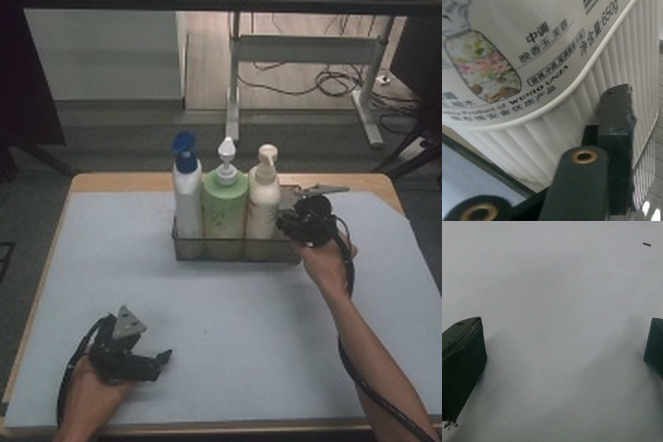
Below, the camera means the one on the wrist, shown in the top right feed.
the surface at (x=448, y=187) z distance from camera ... 211 mm
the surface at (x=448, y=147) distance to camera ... 227 mm
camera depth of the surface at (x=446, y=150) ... 226 mm
